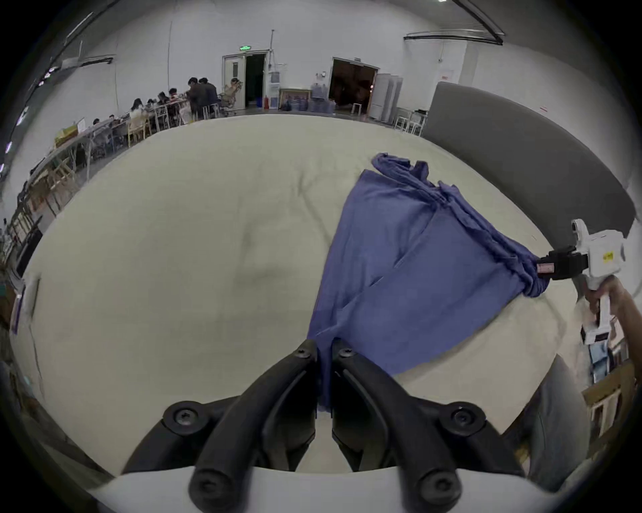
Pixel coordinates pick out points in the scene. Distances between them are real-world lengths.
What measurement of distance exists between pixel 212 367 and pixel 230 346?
0.080 feet

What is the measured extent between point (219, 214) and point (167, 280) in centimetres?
12.0

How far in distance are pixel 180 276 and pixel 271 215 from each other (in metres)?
0.142

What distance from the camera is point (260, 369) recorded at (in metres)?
0.130

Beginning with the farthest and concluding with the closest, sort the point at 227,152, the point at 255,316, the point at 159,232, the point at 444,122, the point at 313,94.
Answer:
1. the point at 313,94
2. the point at 444,122
3. the point at 227,152
4. the point at 159,232
5. the point at 255,316

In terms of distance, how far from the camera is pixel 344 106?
18.860 feet

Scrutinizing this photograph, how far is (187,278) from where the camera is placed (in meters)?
0.172

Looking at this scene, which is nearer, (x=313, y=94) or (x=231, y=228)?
(x=231, y=228)

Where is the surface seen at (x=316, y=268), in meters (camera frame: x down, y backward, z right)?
(0.012, -0.204, -0.005)

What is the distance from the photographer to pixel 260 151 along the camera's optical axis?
0.431m

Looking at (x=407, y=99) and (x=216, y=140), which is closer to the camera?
(x=216, y=140)

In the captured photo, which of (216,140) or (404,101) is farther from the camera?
(404,101)

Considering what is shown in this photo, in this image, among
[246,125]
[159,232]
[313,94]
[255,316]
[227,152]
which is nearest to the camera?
[255,316]

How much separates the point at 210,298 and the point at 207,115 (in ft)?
17.338

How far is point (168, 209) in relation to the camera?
243 millimetres

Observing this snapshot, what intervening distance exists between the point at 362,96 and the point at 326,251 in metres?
8.181

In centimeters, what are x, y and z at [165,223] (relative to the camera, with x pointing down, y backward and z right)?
(-5.0, -22.1, -23.5)

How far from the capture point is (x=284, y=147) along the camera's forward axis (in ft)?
1.531

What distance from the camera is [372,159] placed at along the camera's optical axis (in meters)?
0.473

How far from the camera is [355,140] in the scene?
2.003 feet

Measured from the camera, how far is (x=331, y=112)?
4755 mm

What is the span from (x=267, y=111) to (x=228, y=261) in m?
6.349

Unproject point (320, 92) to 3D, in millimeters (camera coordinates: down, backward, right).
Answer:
(-5208, -4522, -38)
